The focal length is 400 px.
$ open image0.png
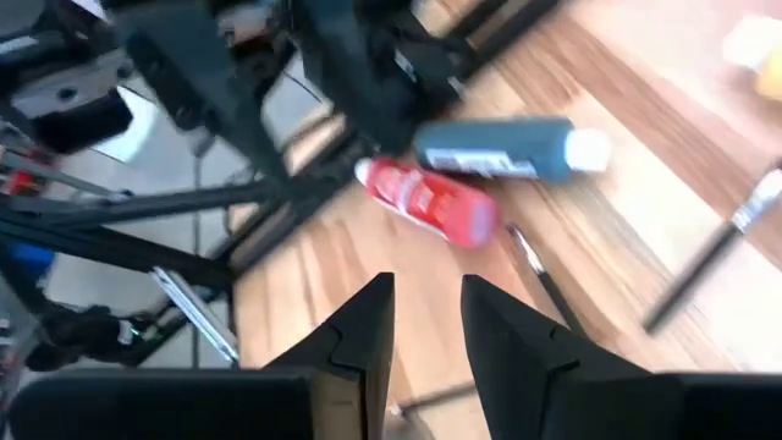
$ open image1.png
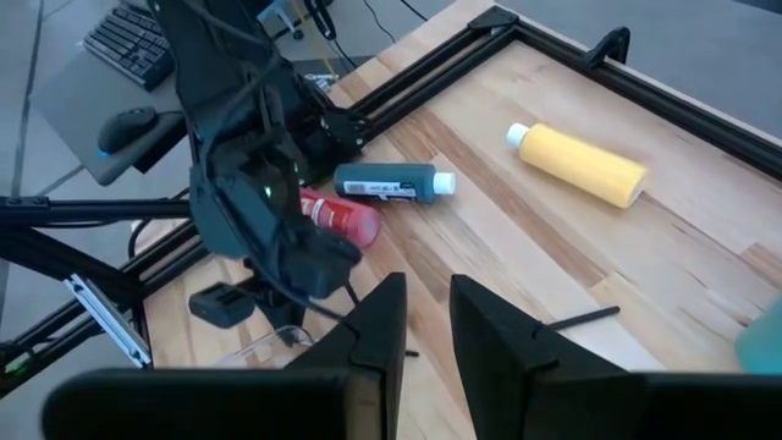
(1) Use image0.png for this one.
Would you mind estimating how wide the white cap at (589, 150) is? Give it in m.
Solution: 0.031
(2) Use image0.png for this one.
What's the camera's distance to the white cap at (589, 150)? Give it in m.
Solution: 0.289
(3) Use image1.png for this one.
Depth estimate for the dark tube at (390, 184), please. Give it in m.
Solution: 0.515
